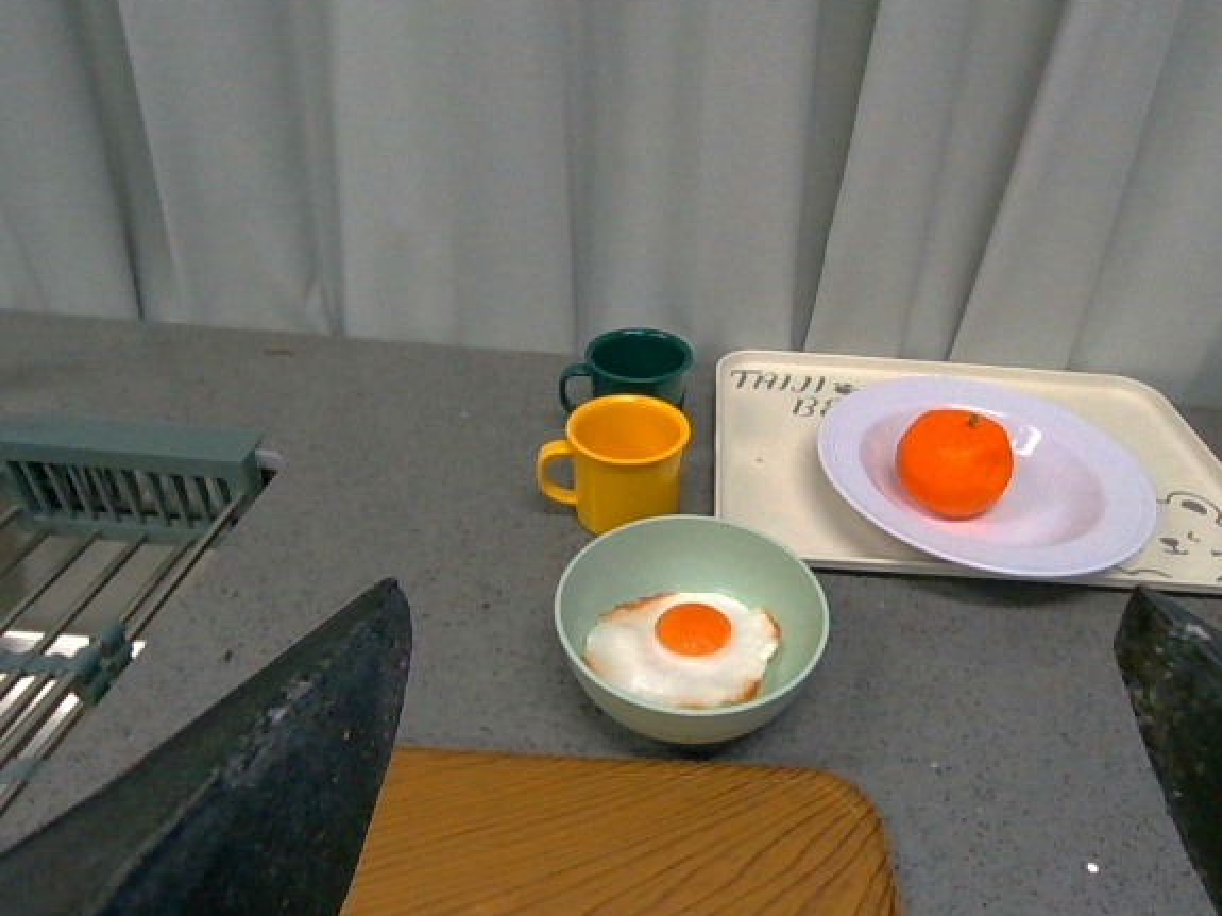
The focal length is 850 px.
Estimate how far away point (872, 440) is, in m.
0.619
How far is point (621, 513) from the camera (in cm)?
52.2
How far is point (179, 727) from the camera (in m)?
0.407
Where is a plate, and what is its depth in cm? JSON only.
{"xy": [1074, 513], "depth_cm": 58.2}
